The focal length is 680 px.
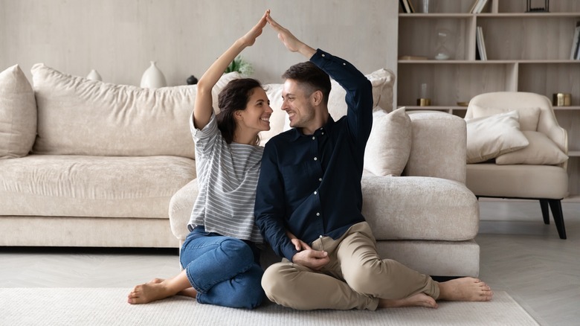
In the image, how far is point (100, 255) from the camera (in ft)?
10.4

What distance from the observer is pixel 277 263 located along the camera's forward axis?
2.31m

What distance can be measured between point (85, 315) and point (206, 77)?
0.88 m

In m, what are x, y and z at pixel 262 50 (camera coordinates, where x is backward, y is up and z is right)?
(-5.62, 0.93, -0.22)

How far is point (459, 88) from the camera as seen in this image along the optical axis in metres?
5.79

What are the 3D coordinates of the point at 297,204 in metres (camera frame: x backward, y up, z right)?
(-2.34, -0.14, 0.03)

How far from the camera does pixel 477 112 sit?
4324 millimetres

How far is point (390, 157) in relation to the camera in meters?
2.79

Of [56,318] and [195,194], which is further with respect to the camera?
[195,194]

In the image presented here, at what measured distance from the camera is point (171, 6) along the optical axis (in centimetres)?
561

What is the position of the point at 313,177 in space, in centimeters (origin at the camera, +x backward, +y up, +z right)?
(-234, -5, 8)

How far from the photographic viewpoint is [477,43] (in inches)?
218

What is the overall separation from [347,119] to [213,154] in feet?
1.63

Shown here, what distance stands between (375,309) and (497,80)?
13.0 feet

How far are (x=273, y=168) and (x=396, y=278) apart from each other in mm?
563

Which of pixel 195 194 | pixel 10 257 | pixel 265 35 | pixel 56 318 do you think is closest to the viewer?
pixel 56 318

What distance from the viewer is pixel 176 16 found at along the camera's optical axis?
18.4 feet

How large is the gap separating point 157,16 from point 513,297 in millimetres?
4035

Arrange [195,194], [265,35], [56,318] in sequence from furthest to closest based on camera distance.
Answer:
[265,35], [195,194], [56,318]

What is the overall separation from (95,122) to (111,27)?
2.17 m

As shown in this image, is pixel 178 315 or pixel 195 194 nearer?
pixel 178 315

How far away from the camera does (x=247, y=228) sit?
2.37m

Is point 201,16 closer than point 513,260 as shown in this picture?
No
